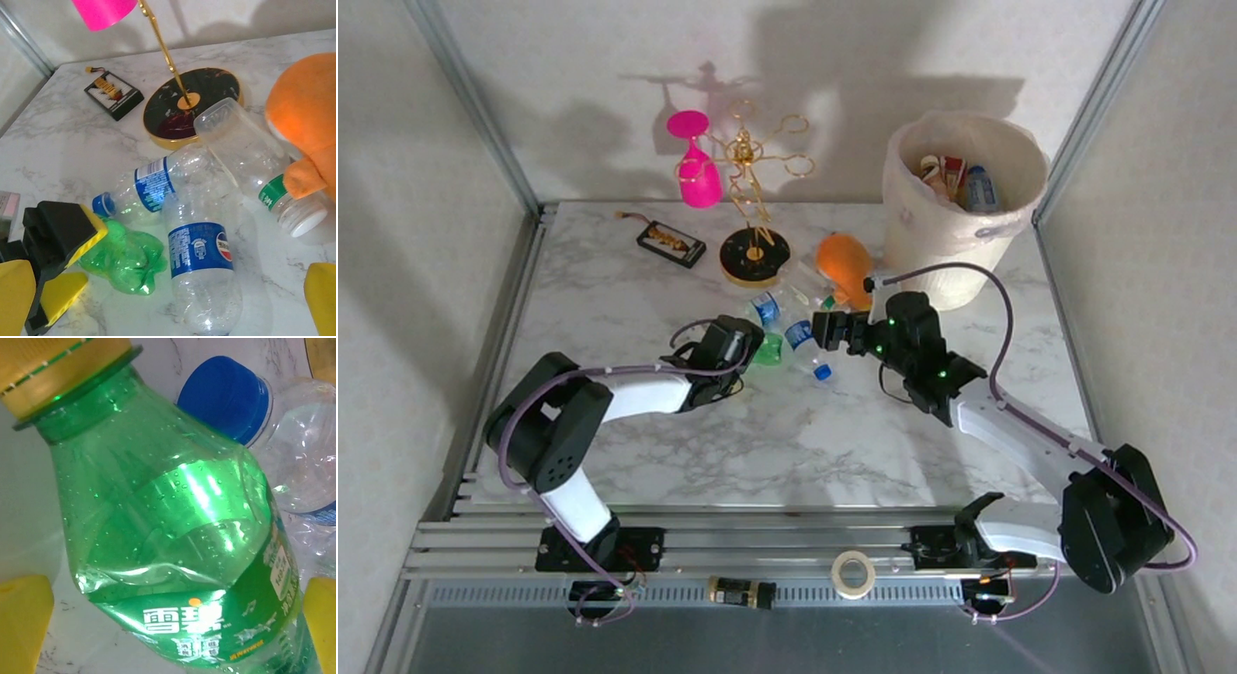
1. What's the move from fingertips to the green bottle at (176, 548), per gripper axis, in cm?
Left 0.0cm, up 3.3cm, back 1.9cm
